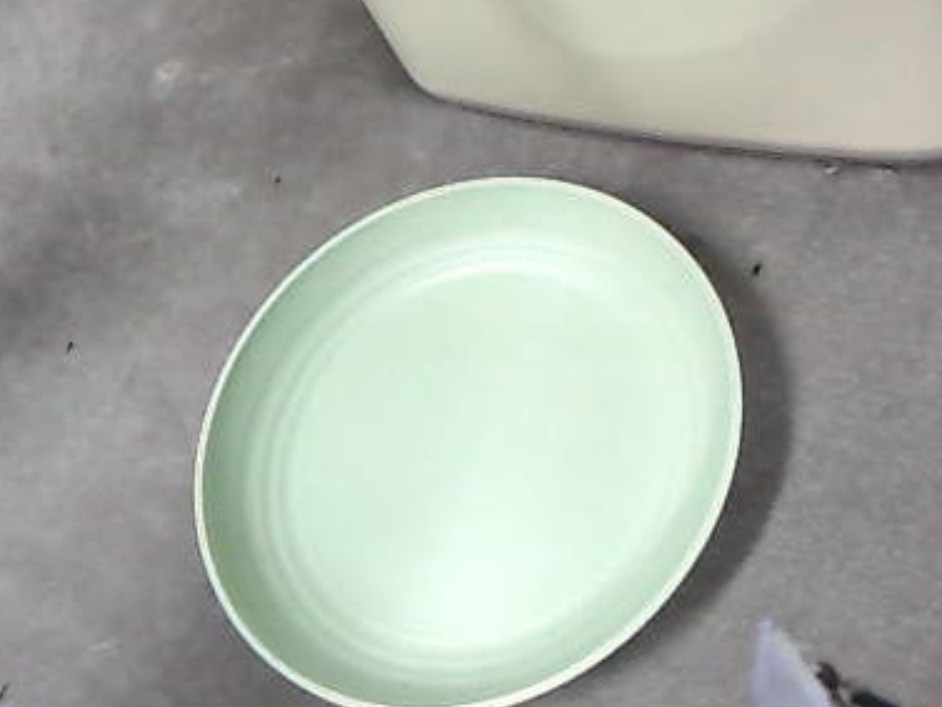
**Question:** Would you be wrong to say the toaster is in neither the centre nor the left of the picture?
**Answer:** No.

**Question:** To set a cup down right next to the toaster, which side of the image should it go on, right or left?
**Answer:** Right.

